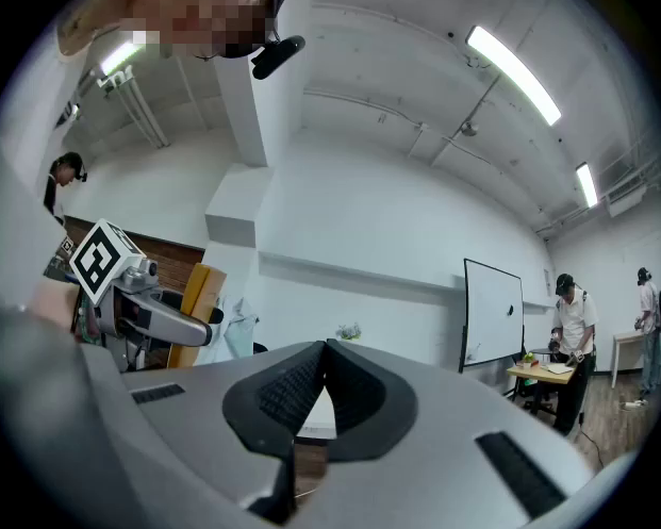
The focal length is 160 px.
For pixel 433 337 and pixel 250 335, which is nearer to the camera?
pixel 250 335

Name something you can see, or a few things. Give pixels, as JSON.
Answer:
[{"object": "calculator", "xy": [200, 309]}, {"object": "person", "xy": [573, 333]}]

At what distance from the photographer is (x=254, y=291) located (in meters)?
1.166

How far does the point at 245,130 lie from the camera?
0.842m

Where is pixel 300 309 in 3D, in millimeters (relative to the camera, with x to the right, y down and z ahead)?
(-228, 343, 1198)

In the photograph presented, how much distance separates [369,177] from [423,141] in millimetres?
939

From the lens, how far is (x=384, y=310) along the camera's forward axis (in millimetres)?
1297

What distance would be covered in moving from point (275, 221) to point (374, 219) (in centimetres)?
82.9

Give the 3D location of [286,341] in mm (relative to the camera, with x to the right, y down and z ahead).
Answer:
(-324, 572, 1113)

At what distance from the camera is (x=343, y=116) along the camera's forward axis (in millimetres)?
1447

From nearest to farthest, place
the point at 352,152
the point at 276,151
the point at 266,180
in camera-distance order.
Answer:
the point at 266,180, the point at 276,151, the point at 352,152

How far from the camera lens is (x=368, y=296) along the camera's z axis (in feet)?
4.295

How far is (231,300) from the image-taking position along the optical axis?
72.3 centimetres

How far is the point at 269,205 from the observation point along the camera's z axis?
116.3 cm

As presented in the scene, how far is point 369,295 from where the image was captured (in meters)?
1.313

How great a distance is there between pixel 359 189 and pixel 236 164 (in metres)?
1.114

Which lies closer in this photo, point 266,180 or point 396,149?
point 266,180

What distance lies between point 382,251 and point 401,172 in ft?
3.555
